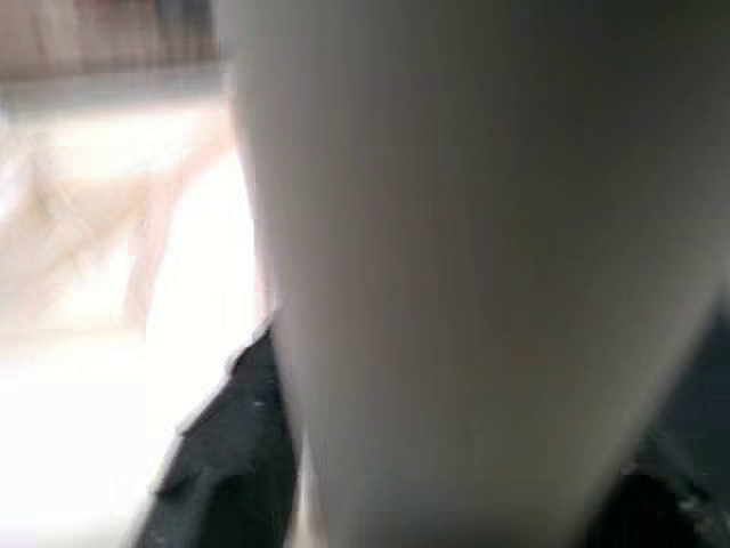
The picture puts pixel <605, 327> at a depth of 4.8 cm.
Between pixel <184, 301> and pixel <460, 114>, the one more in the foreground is pixel <460, 114>.
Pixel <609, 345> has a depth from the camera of 4.9 cm.
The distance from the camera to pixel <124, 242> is 30.3 cm.
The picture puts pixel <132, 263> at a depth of 28.8 cm.
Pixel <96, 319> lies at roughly 25.1 cm from the camera.
